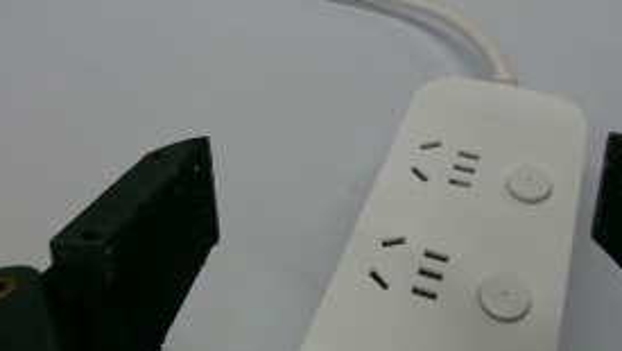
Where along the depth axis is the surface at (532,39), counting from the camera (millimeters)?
245 mm.
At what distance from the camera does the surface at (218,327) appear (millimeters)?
185 mm.
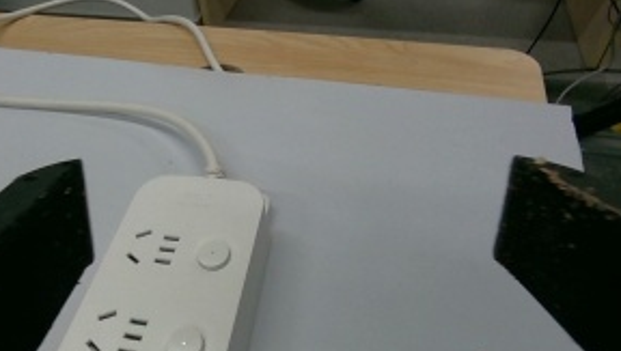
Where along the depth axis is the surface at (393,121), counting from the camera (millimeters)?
310 mm.
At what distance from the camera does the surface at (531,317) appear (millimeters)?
218 mm.
